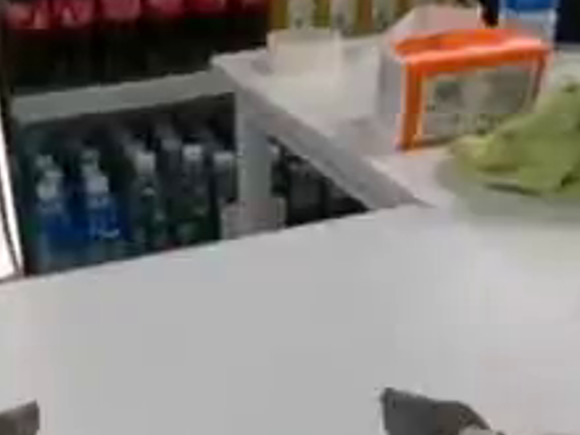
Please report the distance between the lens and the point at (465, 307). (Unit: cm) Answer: 57.7 centimetres
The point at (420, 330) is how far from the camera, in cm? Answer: 54.8 centimetres
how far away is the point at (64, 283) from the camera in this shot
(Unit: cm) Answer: 60.4 centimetres
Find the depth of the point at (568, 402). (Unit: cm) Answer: 48.3 centimetres
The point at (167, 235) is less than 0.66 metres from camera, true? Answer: no
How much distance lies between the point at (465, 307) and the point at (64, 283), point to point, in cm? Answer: 27.3 centimetres
